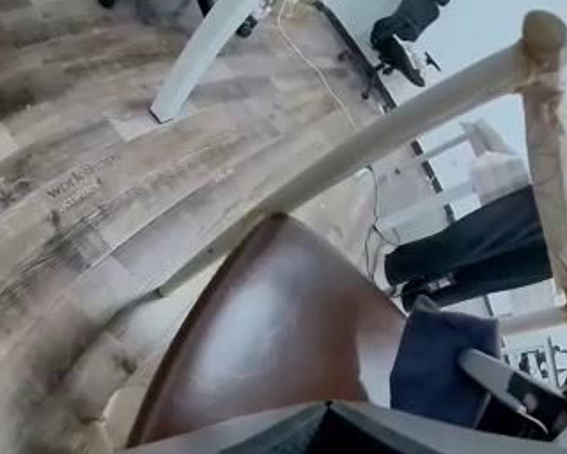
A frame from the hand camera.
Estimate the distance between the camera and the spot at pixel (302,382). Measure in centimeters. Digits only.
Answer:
20.3
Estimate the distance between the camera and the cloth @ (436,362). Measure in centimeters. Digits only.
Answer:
21.5
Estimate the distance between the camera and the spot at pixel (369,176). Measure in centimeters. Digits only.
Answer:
153.6
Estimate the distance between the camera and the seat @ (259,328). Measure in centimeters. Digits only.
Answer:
20.0
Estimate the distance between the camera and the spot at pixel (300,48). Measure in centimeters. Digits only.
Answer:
159.2
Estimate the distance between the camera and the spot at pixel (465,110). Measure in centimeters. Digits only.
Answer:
15.1
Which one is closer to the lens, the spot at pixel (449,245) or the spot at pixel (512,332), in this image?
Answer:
spot at pixel (512,332)
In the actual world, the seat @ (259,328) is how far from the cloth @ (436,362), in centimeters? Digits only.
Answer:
18.0
